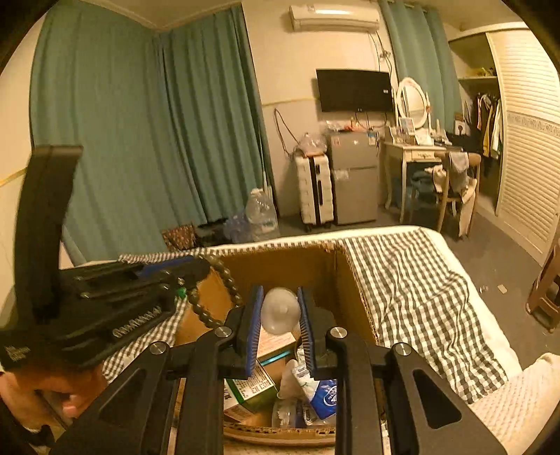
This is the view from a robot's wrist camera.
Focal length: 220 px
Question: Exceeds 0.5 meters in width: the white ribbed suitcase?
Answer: nope

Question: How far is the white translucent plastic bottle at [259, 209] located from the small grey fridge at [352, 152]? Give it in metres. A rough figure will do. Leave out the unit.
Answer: 0.9

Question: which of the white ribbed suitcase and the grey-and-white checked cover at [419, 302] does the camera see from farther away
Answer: white ribbed suitcase

